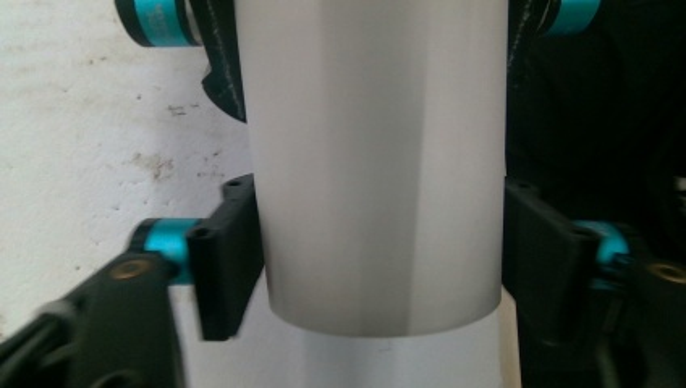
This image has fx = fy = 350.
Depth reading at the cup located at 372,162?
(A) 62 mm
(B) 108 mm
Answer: (A) 62 mm
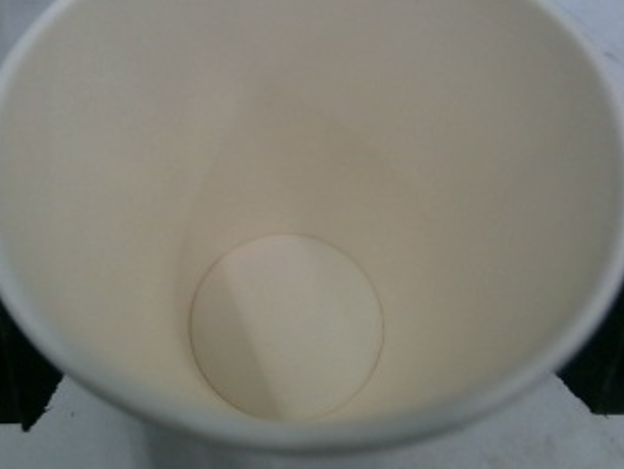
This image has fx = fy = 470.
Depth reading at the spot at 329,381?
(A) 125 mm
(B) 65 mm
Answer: (A) 125 mm
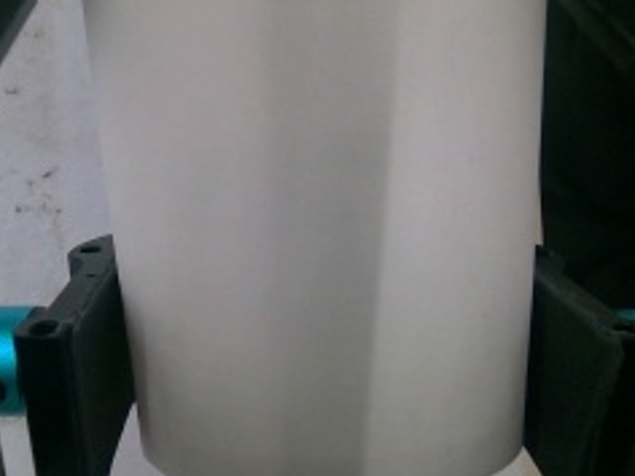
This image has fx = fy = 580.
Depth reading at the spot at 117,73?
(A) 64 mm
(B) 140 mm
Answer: (A) 64 mm
